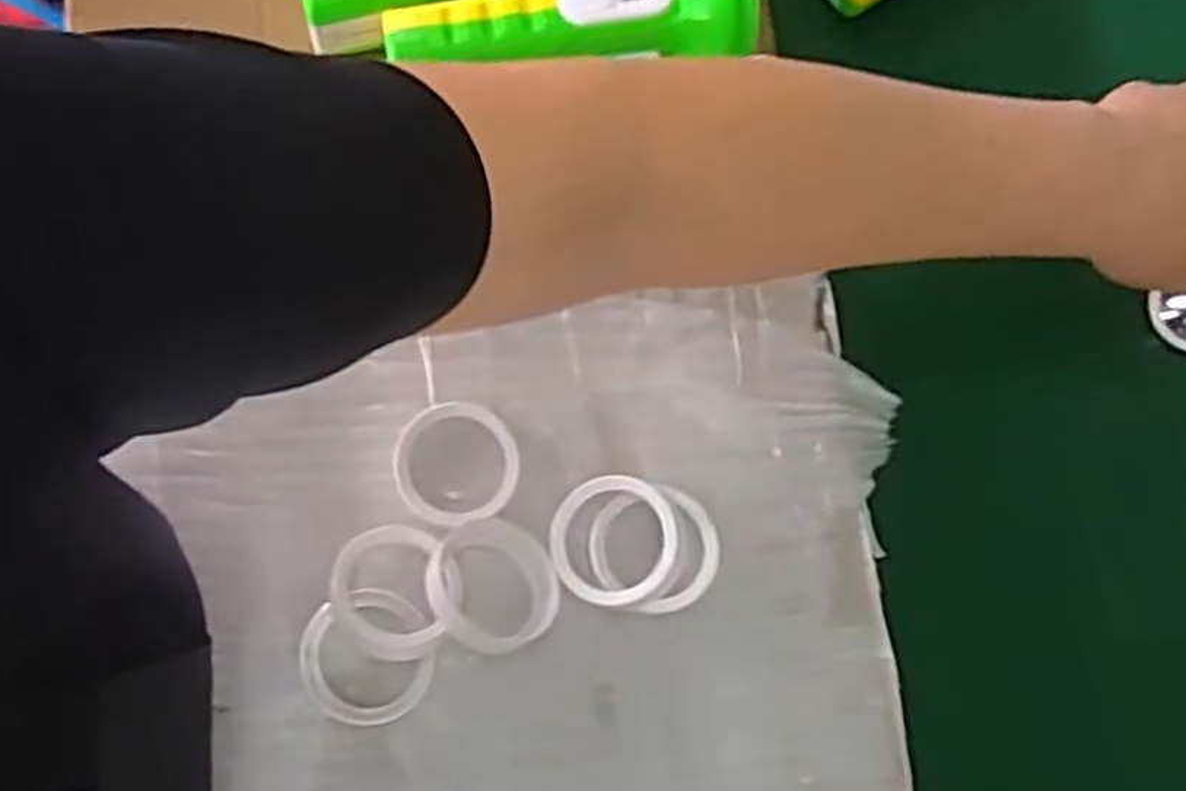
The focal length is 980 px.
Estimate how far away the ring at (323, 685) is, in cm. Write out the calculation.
Opposite edges: (366, 587), (366, 729)
True size: about 5.8 cm
Apparent size = 729 - 587 = 142 px
Distance = focal length * true size / apparent size = 980 * 5.8 / 142 = 40.0 cm
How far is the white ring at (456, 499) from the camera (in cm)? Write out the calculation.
Opposite edges: (391, 464), (520, 464)
True size: about 5.5 cm
Apparent size = 520 - 391 = 129 px
Distance = focal length * true size / apparent size = 980 * 5.5 / 129 = 41.8 cm
